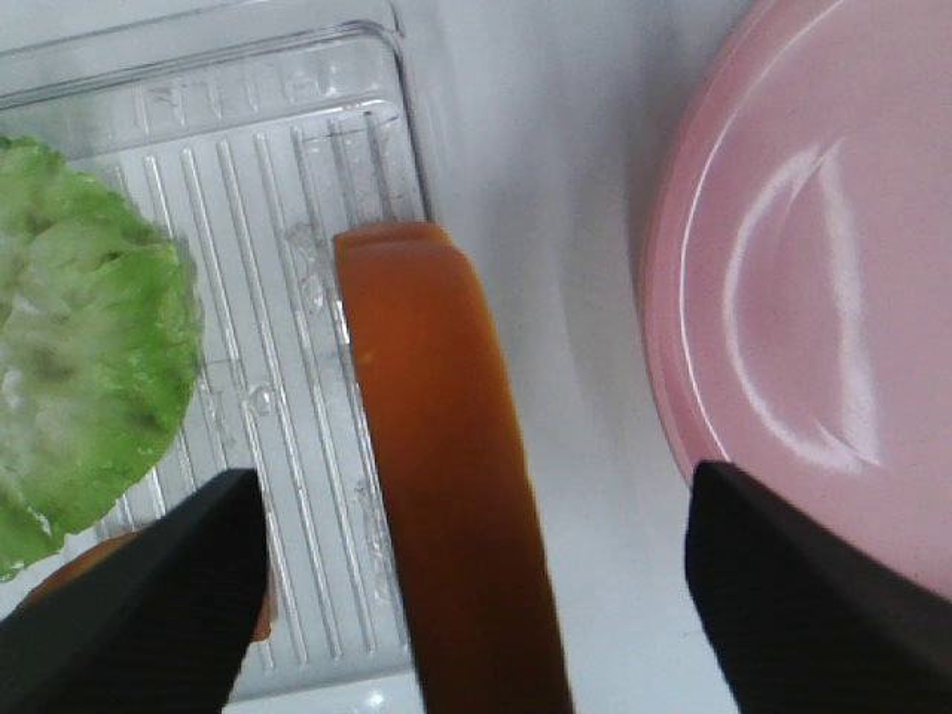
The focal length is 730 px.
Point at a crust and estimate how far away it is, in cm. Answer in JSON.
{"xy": [446, 446], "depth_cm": 8.7}
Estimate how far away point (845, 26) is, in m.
0.20
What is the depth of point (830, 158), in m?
0.20
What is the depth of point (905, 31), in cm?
19.9
